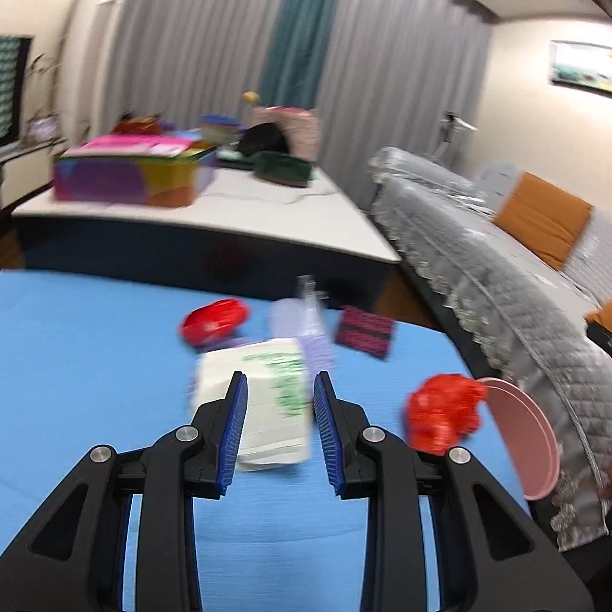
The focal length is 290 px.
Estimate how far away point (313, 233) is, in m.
0.38
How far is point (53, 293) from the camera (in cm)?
31.0
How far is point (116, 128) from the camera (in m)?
0.39
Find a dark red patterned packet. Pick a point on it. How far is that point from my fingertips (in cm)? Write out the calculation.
Where the fingertips would meet: pixel (282, 382), depth: about 13.1 cm
Dark red patterned packet: pixel (367, 332), depth: about 35.7 cm
Ahead = object depth - fingertip depth = 35.7 - 13.1 = 22.6 cm
Right of the fingertips: about 10.8 cm
Down from the fingertips: about -0.3 cm
Total distance = sqrt(ahead^2 + right^2 + down^2) = sqrt(22.6^2 + 10.8^2 + (-0.3)^2) = 25.0 cm
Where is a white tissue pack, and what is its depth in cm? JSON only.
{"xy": [278, 413], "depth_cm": 20.9}
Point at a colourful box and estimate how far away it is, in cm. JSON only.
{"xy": [153, 171], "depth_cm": 31.5}
